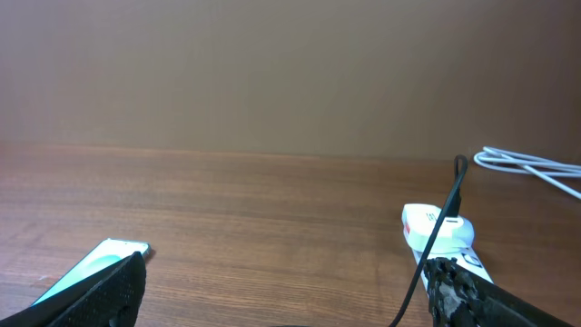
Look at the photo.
- the phone located at (112,250) depth along approach from the jaw tips: 21.0 cm
- L/R of the phone located at (112,250) w.r.t. gripper: left
